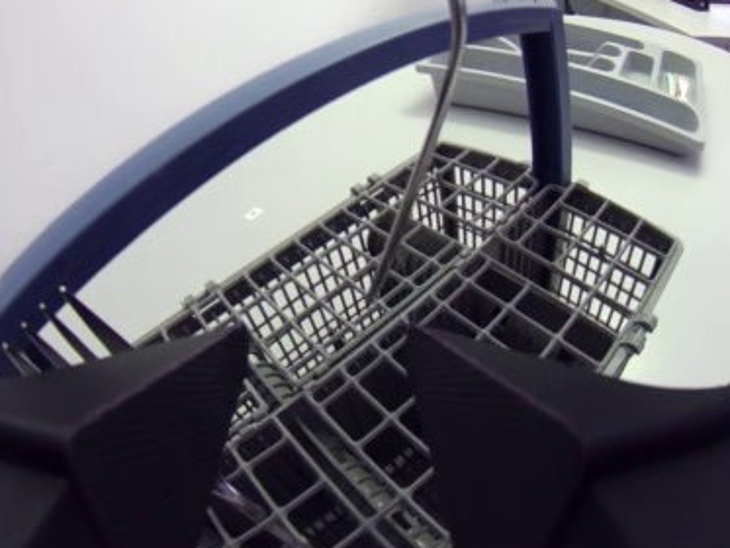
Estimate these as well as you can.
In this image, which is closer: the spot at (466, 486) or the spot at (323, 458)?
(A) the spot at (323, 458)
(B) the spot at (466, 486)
B
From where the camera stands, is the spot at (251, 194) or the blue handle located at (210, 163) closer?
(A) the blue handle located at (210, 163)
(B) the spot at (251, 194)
A
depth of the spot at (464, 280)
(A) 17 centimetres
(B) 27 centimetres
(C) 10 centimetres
A
